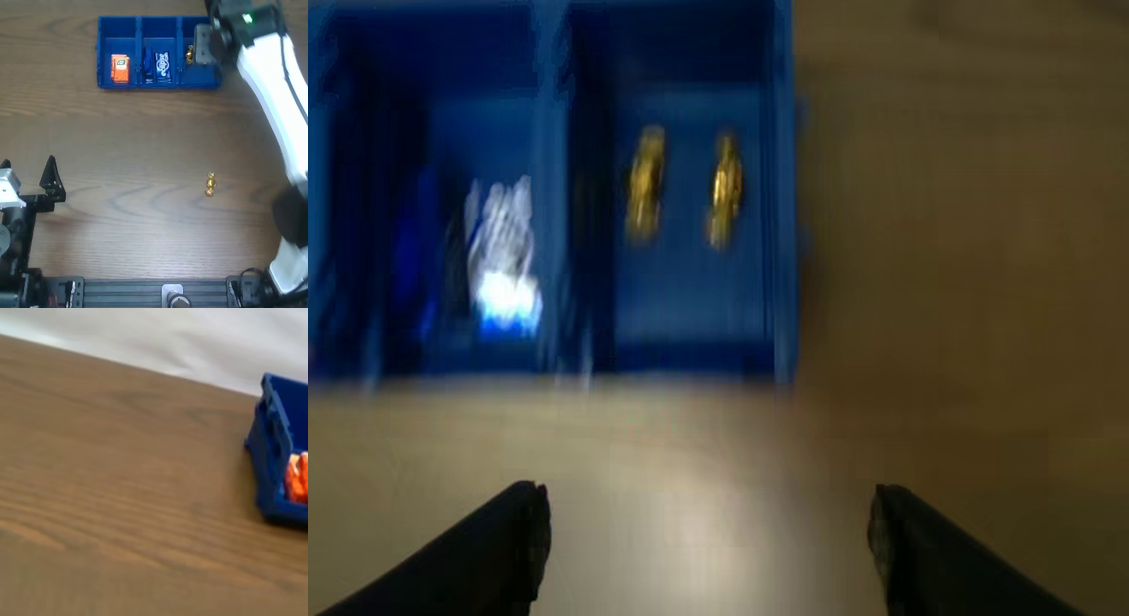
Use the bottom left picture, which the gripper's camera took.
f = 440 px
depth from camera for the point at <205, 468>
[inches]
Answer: 17.3 in
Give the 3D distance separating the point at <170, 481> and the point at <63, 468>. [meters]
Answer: 0.097 m
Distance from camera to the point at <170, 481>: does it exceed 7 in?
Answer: yes
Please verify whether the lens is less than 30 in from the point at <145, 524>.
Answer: yes
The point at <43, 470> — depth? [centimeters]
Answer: 38.4 cm
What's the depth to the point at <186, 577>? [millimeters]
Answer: 320 mm
